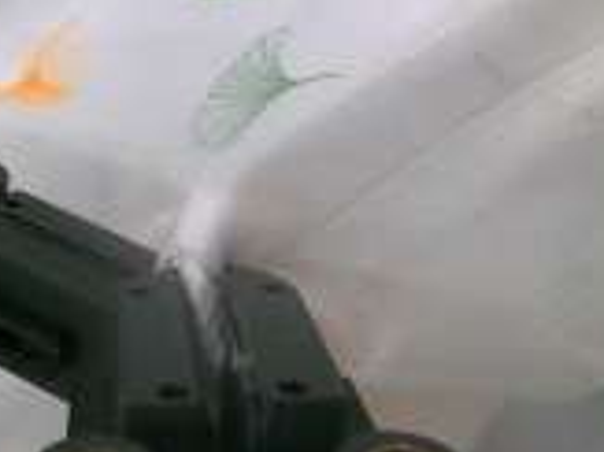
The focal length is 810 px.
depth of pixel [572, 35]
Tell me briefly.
Pixel [572, 35] lies at roughly 13.7 centimeters from the camera.
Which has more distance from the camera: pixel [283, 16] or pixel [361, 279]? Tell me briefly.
Looking at pixel [361, 279] and pixel [283, 16], the one further back is pixel [283, 16].
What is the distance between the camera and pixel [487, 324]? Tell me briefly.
Seen from the camera, pixel [487, 324] lies at a depth of 13.5 centimeters.
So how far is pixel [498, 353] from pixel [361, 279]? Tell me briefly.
A straight line from pixel [498, 353] to pixel [361, 279] would be 2.5 centimeters long.
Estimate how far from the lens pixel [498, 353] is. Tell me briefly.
Pixel [498, 353] sits 13.9 centimeters from the camera.
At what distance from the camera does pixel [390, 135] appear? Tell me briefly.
Pixel [390, 135] has a depth from the camera of 13.4 centimeters.
